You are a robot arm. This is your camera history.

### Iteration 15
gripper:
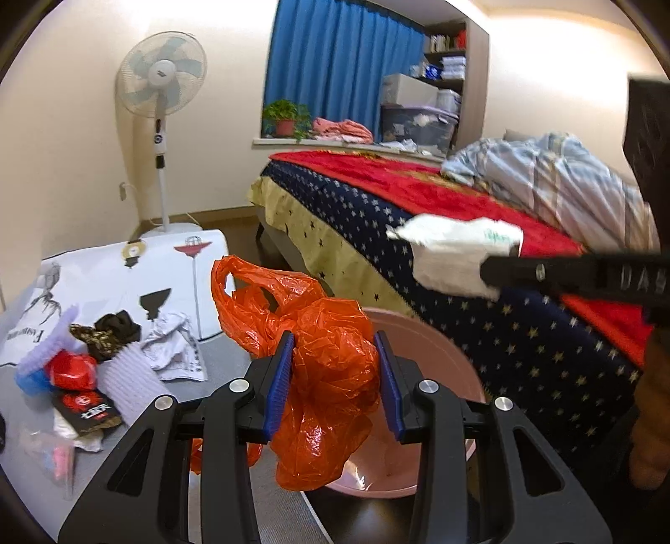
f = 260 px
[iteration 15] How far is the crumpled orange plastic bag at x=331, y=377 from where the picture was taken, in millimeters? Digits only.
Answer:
100

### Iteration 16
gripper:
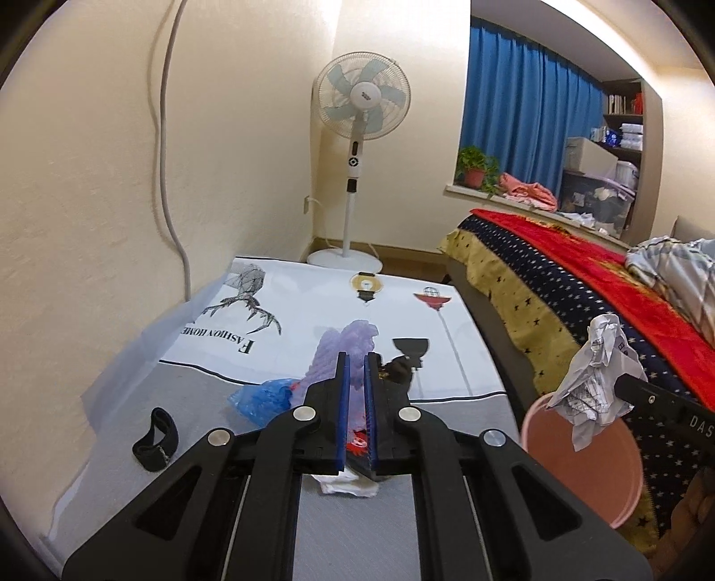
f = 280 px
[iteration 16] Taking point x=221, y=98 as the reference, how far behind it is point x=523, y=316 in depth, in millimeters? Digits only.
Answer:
262
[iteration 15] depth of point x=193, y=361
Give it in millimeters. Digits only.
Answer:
236

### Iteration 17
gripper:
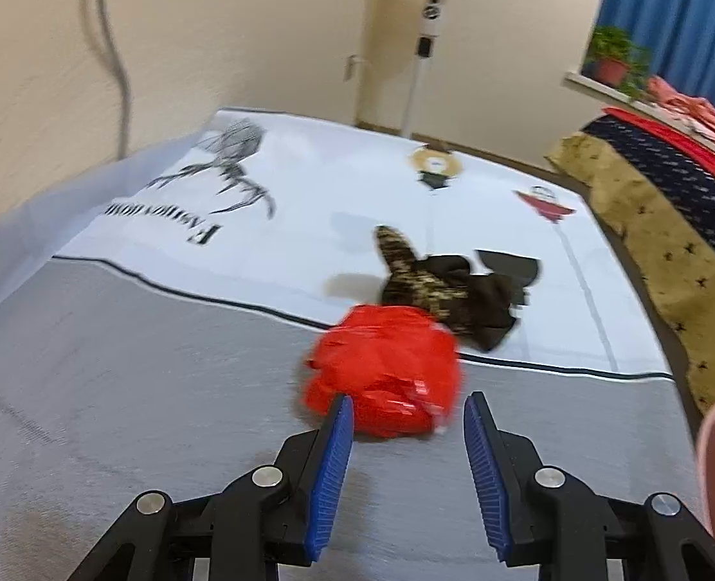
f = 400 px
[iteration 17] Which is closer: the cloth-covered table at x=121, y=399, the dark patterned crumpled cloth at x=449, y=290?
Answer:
cloth-covered table
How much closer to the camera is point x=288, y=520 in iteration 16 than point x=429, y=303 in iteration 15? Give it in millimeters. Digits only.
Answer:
289
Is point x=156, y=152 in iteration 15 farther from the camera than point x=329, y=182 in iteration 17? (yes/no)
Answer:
yes
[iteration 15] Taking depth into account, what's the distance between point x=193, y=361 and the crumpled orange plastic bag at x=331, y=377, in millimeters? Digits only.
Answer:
209
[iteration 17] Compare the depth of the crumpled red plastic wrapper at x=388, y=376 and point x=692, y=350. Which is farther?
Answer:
point x=692, y=350
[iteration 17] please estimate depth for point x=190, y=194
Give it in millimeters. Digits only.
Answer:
327
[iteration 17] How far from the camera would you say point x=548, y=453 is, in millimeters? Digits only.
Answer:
173
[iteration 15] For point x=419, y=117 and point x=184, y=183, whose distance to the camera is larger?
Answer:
point x=419, y=117
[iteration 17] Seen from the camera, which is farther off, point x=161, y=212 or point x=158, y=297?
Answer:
point x=161, y=212
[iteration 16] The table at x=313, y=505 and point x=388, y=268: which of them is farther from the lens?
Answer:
point x=388, y=268
